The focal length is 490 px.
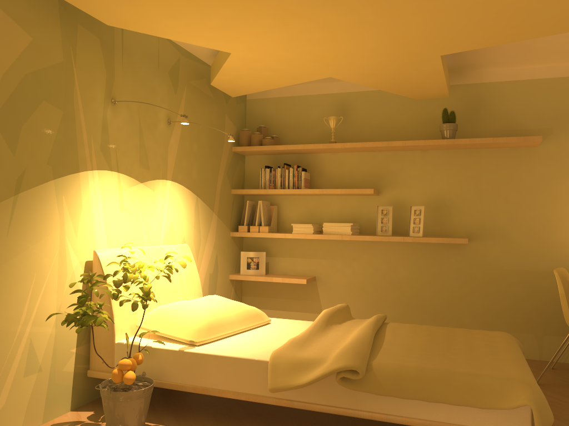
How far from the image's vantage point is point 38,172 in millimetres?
2498

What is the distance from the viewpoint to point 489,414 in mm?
2097

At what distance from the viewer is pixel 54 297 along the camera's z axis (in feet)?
8.54

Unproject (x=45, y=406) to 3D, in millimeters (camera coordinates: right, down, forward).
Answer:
(-1241, 1010, 2562)

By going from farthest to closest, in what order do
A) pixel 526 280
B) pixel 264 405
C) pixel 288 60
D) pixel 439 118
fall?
pixel 439 118 → pixel 526 280 → pixel 288 60 → pixel 264 405

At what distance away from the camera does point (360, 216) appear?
14.8 ft

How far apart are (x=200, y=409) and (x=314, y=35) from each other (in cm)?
224

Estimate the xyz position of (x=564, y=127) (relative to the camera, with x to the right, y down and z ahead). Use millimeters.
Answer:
(2261, -692, 3975)

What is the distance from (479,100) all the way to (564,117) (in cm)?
67

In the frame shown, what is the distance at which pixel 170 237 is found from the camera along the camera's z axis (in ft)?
12.0

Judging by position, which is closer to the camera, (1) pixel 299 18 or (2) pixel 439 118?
(1) pixel 299 18

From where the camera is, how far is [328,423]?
2.63 meters

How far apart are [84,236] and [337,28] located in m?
1.84

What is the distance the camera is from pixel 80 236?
109 inches

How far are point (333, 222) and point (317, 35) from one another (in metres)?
2.10

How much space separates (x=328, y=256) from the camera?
4597mm

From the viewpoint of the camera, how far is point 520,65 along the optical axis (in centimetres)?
404

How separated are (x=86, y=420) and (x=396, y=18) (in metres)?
2.68

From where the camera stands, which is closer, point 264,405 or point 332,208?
point 264,405

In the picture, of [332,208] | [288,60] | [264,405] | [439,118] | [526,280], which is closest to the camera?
[264,405]

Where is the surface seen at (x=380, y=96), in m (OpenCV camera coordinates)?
(0.87, -1.06, 4.48)

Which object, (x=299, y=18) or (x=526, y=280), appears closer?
(x=299, y=18)

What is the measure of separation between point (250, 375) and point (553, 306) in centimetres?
278
